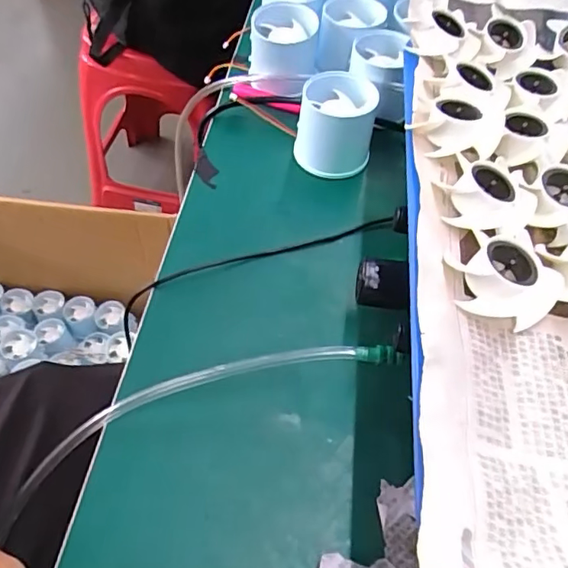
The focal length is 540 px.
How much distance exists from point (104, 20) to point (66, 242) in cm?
38.4

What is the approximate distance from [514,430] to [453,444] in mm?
30

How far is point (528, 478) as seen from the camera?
0.179 meters

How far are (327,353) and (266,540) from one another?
9.3cm

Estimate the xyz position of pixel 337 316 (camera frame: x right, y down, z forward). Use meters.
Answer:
(0.032, 0.020, 0.325)

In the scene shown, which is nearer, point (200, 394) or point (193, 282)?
point (200, 394)

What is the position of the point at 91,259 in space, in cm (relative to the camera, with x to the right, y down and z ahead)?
(-31.8, -4.0, 89.0)

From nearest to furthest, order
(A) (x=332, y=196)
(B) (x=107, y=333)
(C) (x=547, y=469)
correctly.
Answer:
(C) (x=547, y=469)
(A) (x=332, y=196)
(B) (x=107, y=333)

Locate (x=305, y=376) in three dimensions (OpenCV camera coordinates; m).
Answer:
(0.012, 0.050, 0.294)

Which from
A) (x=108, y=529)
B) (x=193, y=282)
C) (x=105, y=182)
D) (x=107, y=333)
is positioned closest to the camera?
(x=108, y=529)

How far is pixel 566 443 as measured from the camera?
0.189 m

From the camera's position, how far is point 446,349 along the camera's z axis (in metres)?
0.193

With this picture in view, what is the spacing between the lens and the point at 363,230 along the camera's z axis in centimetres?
36.1

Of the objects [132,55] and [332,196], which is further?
[132,55]

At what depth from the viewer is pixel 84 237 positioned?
861 mm

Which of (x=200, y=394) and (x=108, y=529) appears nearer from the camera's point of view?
(x=108, y=529)

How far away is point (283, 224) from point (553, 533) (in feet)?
0.779

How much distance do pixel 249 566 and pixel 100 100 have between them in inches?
41.69

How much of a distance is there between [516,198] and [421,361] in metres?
0.099

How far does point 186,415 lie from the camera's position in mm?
279

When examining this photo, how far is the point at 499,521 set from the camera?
0.166m

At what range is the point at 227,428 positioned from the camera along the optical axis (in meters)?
0.274

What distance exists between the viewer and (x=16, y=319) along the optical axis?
0.914 metres
